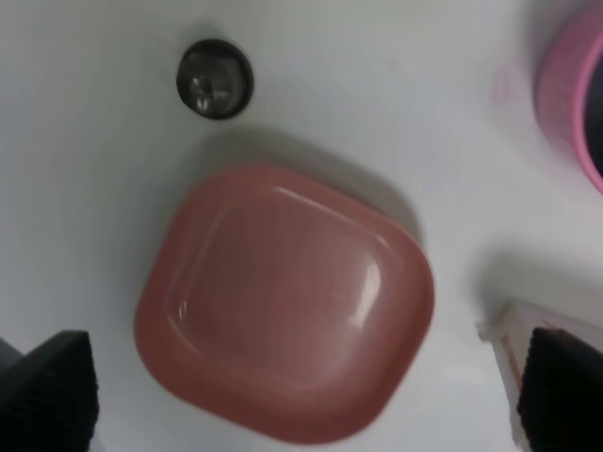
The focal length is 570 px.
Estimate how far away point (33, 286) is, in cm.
30.2
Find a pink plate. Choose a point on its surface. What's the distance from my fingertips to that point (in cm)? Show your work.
Where the fingertips would meet: at (322, 375), depth ≈ 12.0 cm
Pink plate: at (284, 305), depth ≈ 29.4 cm
Forward = object depth - fingertip depth = 29.4 - 12.0 = 17.4 cm
Right of the fingertips ≈ -1.3 cm
Down from the fingertips ≈ 0.9 cm
Straight-line distance = √(forward² + right² + down²) = √(17.4² + (-1.3)² + 0.9²) = 17.5 cm
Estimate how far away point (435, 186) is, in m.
0.275
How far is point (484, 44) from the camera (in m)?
0.255
